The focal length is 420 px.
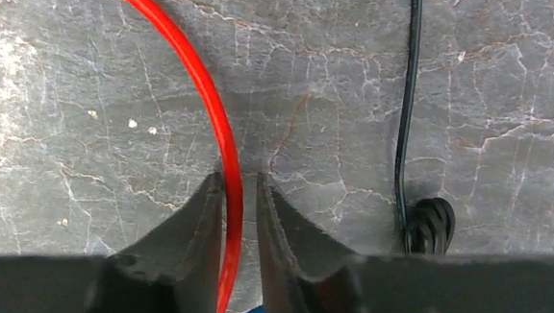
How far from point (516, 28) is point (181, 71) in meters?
0.125

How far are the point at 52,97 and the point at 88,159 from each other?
24 mm

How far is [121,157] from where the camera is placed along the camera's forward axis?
14.3 centimetres

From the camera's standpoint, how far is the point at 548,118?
17.5 centimetres

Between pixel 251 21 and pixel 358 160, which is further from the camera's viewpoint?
pixel 358 160

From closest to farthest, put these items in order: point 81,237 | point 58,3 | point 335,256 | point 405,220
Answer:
1. point 335,256
2. point 58,3
3. point 81,237
4. point 405,220

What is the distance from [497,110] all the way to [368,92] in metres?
0.055

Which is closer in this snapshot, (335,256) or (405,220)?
(335,256)

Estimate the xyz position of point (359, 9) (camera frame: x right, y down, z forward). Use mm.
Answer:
(28, -51, 143)

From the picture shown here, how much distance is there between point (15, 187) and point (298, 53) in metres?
0.109

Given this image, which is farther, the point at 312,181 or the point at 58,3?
the point at 312,181

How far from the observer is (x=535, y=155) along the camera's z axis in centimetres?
17.9

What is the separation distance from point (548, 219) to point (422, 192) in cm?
6.4

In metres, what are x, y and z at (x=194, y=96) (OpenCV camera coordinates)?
(-0.029, -0.021, 0.141)

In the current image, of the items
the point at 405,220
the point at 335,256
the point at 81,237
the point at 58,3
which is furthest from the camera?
the point at 405,220

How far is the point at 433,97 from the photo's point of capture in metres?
0.160

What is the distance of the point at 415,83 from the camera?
157 millimetres

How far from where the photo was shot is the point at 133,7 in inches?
5.02

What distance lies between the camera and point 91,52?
0.129m

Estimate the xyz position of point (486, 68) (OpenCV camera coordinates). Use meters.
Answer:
(0.079, -0.033, 0.161)

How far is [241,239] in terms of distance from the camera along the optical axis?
0.515 ft

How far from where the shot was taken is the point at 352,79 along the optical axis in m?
0.151

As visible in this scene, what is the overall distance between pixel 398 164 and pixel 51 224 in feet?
0.422
